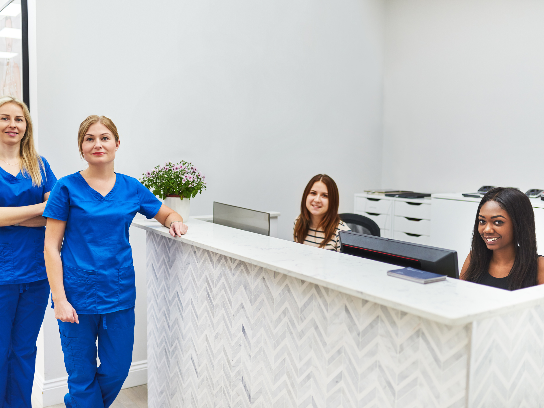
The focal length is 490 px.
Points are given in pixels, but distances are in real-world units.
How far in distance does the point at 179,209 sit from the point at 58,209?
2.01 feet

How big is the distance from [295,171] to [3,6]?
2.16 metres

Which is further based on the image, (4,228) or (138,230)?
(138,230)

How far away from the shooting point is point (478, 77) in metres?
3.82

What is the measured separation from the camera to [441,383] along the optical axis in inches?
45.0

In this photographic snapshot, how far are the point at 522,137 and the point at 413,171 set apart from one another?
0.95 meters

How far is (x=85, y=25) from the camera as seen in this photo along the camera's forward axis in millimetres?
2693

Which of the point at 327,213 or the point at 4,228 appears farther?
the point at 327,213

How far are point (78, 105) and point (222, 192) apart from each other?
1068 millimetres

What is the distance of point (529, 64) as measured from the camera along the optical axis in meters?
3.51

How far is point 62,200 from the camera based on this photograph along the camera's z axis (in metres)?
1.85

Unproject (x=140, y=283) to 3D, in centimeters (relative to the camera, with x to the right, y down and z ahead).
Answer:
(-79, 47, 297)

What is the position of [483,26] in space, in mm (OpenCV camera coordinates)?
(1610, -1356, 3768)

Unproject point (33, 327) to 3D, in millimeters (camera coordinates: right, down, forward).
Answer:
(-1063, 550, 2200)

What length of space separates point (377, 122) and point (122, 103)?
2346mm

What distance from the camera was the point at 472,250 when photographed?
202 centimetres

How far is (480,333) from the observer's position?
43.8 inches

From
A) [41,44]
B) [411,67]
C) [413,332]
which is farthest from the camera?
[411,67]

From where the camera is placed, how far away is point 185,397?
7.06 feet

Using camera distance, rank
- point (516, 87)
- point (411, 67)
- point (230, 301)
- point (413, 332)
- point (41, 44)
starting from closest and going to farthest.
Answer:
point (413, 332), point (230, 301), point (41, 44), point (516, 87), point (411, 67)

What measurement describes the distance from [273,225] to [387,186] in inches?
78.5

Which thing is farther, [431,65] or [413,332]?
[431,65]

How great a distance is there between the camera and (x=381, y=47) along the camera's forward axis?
4.34 m
